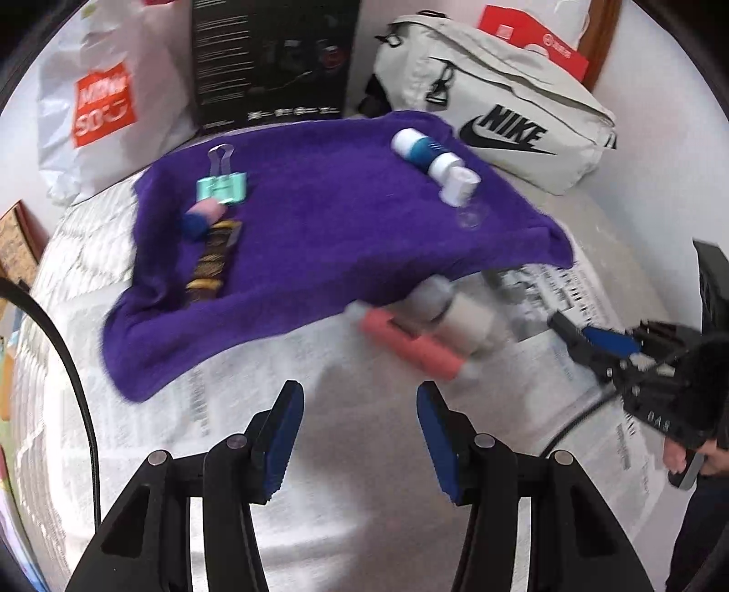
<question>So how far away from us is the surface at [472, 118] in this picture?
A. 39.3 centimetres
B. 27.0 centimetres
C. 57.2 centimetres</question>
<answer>B.</answer>
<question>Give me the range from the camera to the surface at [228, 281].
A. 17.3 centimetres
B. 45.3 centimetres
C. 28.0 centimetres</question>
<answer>A.</answer>
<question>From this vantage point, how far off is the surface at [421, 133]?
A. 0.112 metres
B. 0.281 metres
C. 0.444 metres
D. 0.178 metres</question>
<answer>B.</answer>
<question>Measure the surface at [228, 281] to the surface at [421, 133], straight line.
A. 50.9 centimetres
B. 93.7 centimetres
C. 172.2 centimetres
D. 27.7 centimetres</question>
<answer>D.</answer>
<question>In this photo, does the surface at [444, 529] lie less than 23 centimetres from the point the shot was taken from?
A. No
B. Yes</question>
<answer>B.</answer>
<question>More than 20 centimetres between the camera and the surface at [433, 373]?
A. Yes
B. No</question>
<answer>B.</answer>
